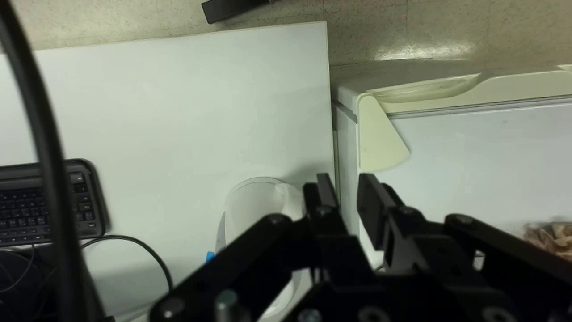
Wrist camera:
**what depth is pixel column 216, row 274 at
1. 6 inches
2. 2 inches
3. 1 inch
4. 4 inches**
4

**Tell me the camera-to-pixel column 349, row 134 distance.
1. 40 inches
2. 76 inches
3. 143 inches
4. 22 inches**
4

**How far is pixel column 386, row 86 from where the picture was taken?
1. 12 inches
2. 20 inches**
2

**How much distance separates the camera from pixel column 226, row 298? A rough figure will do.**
3 inches.

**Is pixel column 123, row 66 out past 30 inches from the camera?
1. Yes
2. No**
2

